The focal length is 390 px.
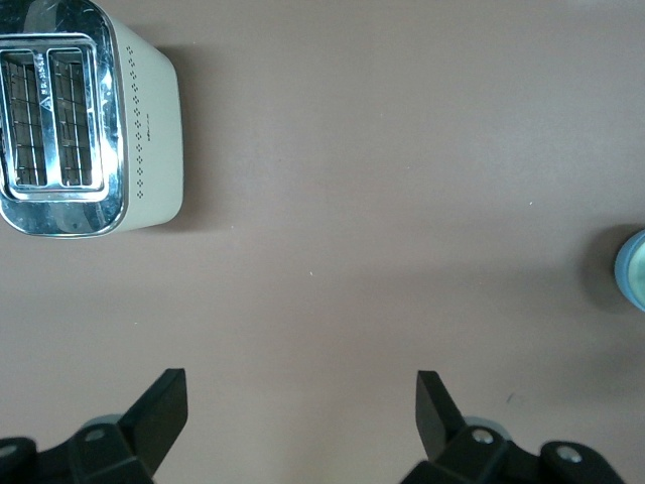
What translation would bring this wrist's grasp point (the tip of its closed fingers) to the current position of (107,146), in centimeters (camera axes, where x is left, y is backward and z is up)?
(22.4, -25.3, 16.9)

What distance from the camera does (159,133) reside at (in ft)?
1.63

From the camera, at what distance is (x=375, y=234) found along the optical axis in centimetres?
59.2

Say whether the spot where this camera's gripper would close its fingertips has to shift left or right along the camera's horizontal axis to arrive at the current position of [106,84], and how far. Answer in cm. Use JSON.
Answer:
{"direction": "left", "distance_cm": 22.1}

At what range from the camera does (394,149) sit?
573mm

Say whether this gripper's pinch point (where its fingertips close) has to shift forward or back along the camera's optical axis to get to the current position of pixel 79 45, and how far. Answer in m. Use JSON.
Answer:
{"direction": "forward", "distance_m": 0.237}

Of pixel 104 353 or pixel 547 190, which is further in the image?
pixel 104 353

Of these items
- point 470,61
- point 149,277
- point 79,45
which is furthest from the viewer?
point 149,277

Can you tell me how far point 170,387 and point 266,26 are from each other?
1.835ft

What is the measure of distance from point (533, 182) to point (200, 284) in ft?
1.74

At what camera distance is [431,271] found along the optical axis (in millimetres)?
595

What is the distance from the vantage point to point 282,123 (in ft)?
1.89

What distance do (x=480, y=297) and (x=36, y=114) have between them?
0.64 metres

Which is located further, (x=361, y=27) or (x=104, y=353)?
(x=104, y=353)

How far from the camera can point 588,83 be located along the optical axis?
54.8 cm

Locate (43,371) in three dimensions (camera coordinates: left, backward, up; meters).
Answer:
(0.472, -0.649, -0.210)

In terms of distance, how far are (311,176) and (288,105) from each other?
0.358ft

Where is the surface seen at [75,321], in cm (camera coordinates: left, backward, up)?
(41.0, -63.4, -12.2)

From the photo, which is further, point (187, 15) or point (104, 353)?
point (104, 353)

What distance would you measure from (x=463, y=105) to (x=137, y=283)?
22.31 inches

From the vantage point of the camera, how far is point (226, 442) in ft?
2.13

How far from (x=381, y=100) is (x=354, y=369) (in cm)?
41.4

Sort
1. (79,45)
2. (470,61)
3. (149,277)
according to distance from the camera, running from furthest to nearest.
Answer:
(149,277)
(470,61)
(79,45)

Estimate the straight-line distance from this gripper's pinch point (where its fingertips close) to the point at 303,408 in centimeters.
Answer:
51.4

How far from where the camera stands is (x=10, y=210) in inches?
17.13

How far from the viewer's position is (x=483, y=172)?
1.876 feet

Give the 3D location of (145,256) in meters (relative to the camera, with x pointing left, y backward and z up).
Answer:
(0.284, -0.614, -0.016)
